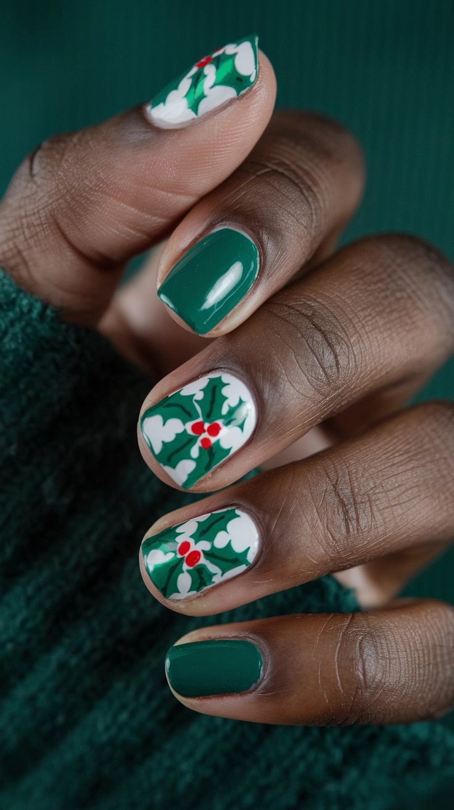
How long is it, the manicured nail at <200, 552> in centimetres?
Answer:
1.3 cm
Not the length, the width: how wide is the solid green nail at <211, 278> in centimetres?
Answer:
0.8 cm
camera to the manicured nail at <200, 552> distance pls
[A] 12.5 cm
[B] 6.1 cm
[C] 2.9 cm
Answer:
[A] 12.5 cm
